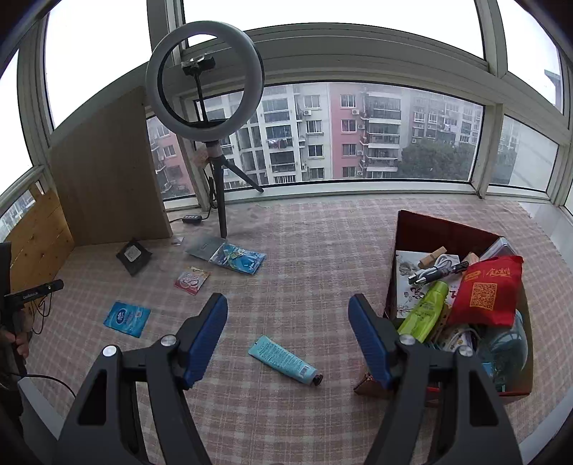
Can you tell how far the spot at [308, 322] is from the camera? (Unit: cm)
around 32.1 cm
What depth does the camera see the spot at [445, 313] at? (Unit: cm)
around 21.9 cm
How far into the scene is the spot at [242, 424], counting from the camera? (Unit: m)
around 0.207 m
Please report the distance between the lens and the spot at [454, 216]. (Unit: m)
around 0.466 m
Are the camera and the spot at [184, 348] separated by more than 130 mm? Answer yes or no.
no
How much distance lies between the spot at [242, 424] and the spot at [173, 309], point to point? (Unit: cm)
around 24.4 cm
